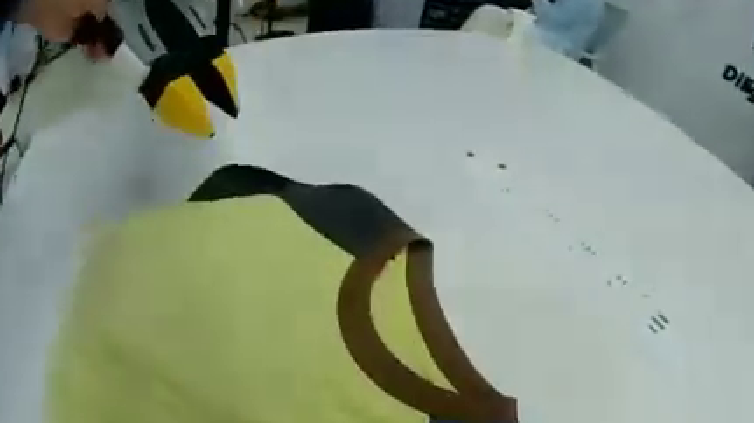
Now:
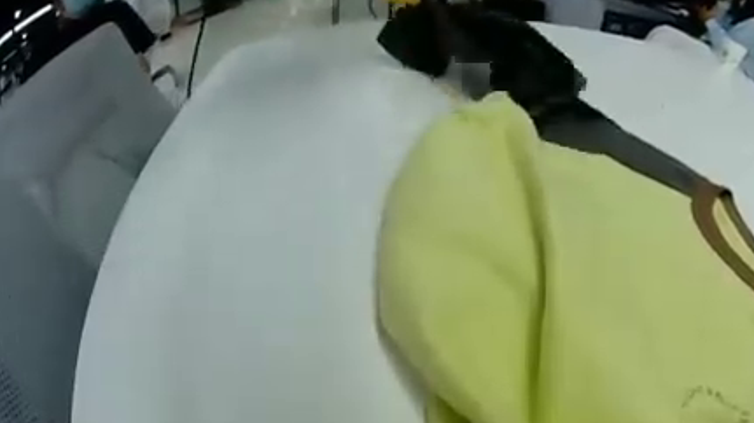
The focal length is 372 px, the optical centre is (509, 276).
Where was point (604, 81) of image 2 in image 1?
[305, 93]
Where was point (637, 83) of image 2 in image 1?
[349, 83]
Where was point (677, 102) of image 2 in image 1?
[389, 93]
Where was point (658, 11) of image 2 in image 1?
out of view
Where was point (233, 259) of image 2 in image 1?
out of view
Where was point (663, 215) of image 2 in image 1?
[252, 245]
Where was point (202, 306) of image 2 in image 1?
out of view
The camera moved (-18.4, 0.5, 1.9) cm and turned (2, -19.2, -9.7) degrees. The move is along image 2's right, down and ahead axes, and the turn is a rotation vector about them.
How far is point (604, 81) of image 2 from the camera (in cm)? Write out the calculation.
In image 1: (305, 93)
Lens distortion: too large to triangulate
Depth ~ 38.6 cm
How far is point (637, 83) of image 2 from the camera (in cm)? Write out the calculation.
In image 1: (349, 83)
Lens distortion: too large to triangulate
Depth ~ 41.4 cm
